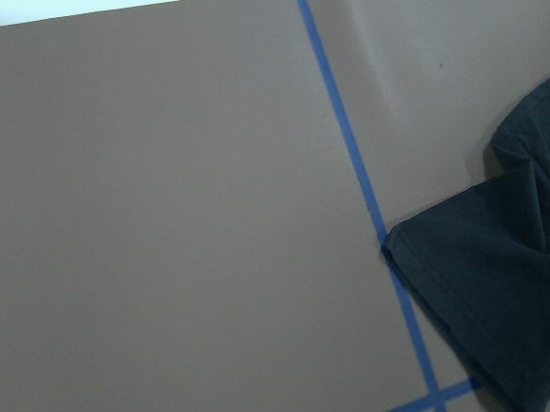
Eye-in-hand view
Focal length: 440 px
Prompt: Give me the depth of the spot at 477,358. Reply in plain English.
Response: The distance between the lens and the spot at 477,358 is 36.5 centimeters.

Prompt: Let me check the distance from the spot at 381,57 to the spot at 240,11. Reply in plain English.
Response: The vector from the spot at 381,57 to the spot at 240,11 has a length of 14.1 centimeters.

Prompt: What's the distance from my viewpoint to the spot at 381,57? Reply in plain English.
Response: The camera depth at the spot at 381,57 is 43.0 centimeters.

Prompt: What's the z-distance of the spot at 240,11 from the camera? Reply in plain English.
Response: The spot at 240,11 sits 41.8 centimeters from the camera.

Prompt: Along the viewing direction, how far away is the spot at 47,113? Reply in plain English.
Response: The spot at 47,113 is at a depth of 36.7 centimeters.

Prompt: Can you tell how far the spot at 426,155 is from the camera? Reply in plain English.
Response: The camera is separated from the spot at 426,155 by 41.0 centimeters.

Prompt: How far from the camera would you say the spot at 252,86 is? Reply in plain English.
Response: The estimated depth of the spot at 252,86 from the camera is 40.1 centimeters.

